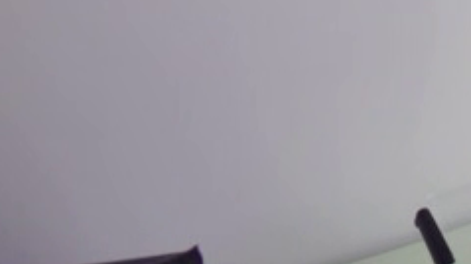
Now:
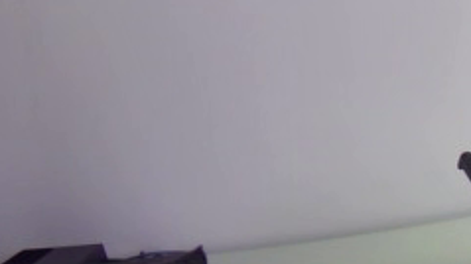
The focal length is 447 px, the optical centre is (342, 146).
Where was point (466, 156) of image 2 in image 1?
[423, 215]
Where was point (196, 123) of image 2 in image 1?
[130, 178]
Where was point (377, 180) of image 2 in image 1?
[333, 211]
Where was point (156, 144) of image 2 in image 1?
[95, 205]
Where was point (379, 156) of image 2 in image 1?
[331, 187]
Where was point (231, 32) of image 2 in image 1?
[150, 75]
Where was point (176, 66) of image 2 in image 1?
[98, 119]
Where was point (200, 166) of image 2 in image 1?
[143, 222]
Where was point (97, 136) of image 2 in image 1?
[34, 203]
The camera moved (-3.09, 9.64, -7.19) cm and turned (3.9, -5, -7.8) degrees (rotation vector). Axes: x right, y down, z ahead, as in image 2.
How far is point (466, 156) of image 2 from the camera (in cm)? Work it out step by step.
In image 1: (423, 215)
Lens distortion: small
Without the rotation = (423, 215) rotated by (-3.9, 5, 7.8) degrees = (453, 262)
Disparity in y = 262 - 156 = 106 px
Pixels from centre = 262 - 146 = 116 px
Depth = (focal length * move down - pixels from centre * move ahead) / disparity = (447 * 9.64 - 116 * (-7.19)) / 106 = (4309.08 - (-834.04)) / 106 = 5143.12 / 106 = 48.5 cm
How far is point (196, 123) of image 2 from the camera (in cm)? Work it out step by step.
In image 1: (130, 178)
Lens distortion: too large to triangulate
Depth ≈ 76.7 cm
